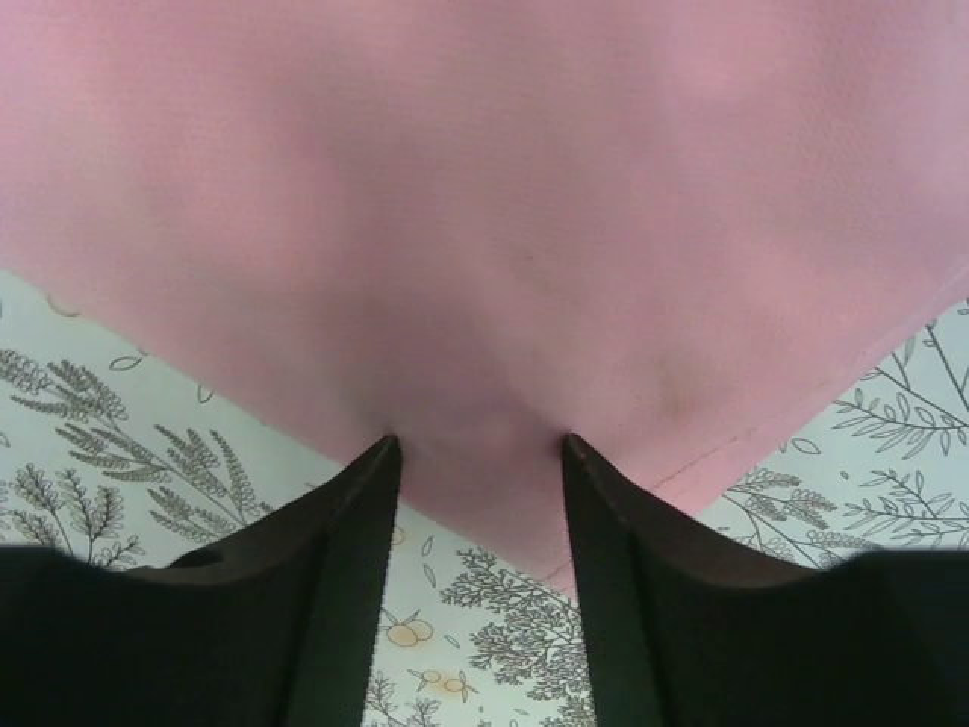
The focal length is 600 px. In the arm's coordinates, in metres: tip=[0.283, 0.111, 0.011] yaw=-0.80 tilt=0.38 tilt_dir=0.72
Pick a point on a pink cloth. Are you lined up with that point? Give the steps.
Pink cloth: at (482, 227)
Where the gripper would land: (479, 441)
Error right in the image ≈ 0.001 m
Error up in the image ≈ 0.054 m
Image right, in the arm's axes = (cos(yaw), sin(yaw)) = (cos(-0.80), sin(-0.80)) = (0.697, -0.717)
Image up, in the arm's axes = (-sin(yaw), cos(yaw)) = (0.717, 0.697)
Move = error right × image right + error up × image up = 0.001 × (0.697, -0.717) + 0.054 × (0.717, 0.697) = (0.039, 0.037) m
Goal = tip + move = (0.283, 0.111) + (0.039, 0.037) = (0.322, 0.148) m
Length of the move = √(0.039² + 0.037²) = 0.054 m
Lined up (within 0.02 m)? 0.054 ≥ 0.02, so no
